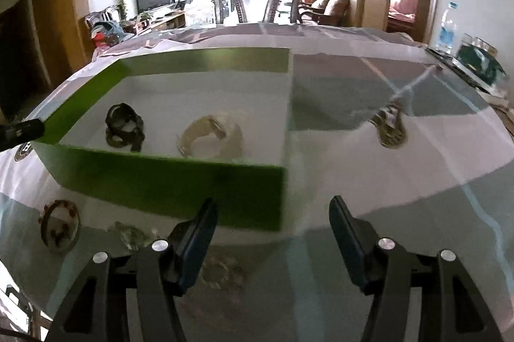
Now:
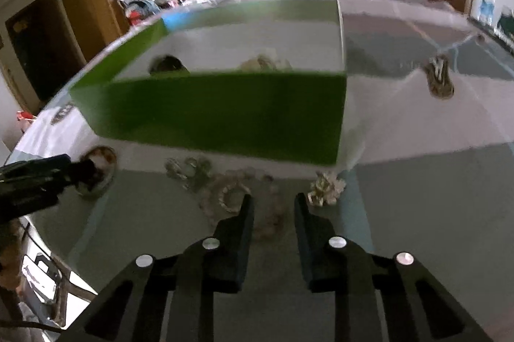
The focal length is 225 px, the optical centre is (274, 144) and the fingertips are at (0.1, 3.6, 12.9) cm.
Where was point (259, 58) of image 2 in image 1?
[210, 118]
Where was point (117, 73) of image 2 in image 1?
[76, 121]
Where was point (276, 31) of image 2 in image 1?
[230, 79]
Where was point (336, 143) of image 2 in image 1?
[281, 216]
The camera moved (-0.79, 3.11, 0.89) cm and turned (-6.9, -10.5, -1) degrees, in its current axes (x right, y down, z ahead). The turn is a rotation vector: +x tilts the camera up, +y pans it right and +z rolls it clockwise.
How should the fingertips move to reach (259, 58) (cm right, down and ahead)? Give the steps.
Match in image 1: (210, 118)
Lens distortion: too large to triangulate
Depth by eye ≈ 20.6 cm
Right of the camera ≈ -1.5 cm
Down from the camera ≈ -8.3 cm
From the fingertips = (right, down, depth) − fingertips = (-1.5, -8.3, 20.6) − (0.1, 3.6, 12.9) = (-1.6, -11.9, 7.7) cm
Between the fingers? no
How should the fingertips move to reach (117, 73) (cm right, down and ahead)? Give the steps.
Match in image 1: (76, 121)
Lens distortion: too large to triangulate
Depth by eye ≈ 23.4 cm
Right of the camera ≈ -20.9 cm
Down from the camera ≈ -9.4 cm
From the fingertips = (right, down, depth) − fingertips = (-20.9, -9.4, 23.4) − (0.1, 3.6, 12.9) = (-21.0, -13.0, 10.5) cm
Between the fingers? no
